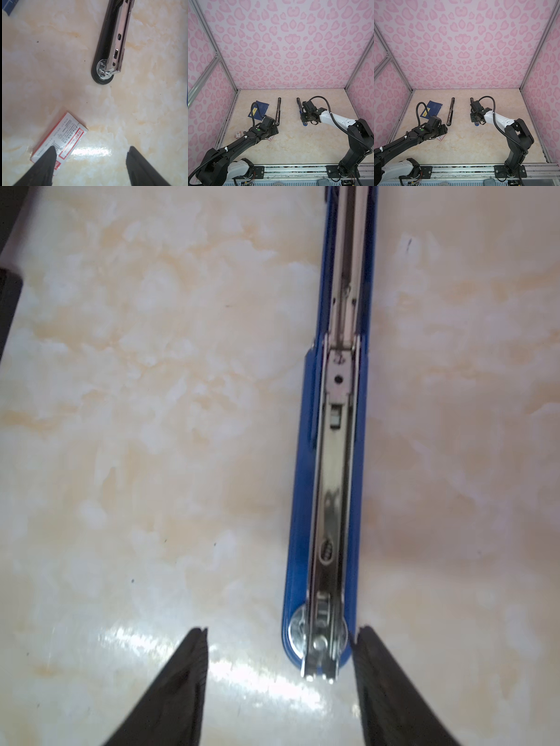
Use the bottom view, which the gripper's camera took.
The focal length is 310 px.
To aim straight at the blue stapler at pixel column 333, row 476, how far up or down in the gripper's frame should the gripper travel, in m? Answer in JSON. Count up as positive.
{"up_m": 0.021}
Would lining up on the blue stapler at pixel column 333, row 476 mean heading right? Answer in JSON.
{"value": true}
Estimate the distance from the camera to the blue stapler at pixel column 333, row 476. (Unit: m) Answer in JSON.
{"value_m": 0.139}
